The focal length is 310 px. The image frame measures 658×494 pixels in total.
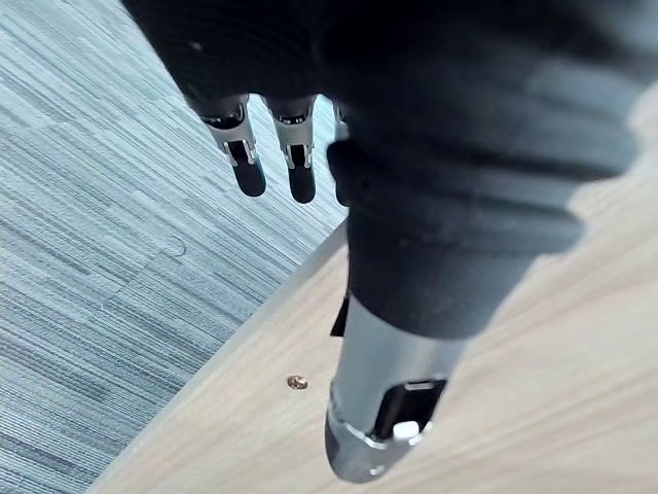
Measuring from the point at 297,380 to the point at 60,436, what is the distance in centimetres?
55.3

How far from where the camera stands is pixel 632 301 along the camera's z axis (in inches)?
5.62

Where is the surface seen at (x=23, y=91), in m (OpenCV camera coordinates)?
(-0.892, -0.459, 0.865)

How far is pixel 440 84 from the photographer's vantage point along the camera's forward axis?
0.143 ft

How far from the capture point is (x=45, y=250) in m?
0.661

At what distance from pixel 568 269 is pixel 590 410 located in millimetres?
94

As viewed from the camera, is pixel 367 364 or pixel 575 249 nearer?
pixel 367 364

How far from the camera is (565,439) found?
7.39 inches

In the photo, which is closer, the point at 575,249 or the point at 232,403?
the point at 575,249

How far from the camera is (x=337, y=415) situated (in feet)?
0.269

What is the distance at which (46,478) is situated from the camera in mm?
462

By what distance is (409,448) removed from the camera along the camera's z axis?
0.086 m

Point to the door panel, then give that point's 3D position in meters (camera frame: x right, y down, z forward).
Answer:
(555, 412), at (0.126, 0.092, 0.181)

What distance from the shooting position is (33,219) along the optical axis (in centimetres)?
68.0

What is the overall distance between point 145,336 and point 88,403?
16.3 centimetres

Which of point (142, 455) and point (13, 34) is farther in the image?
point (13, 34)

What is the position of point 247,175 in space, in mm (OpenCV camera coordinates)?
(-52, -45, 178)

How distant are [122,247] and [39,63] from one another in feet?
2.424
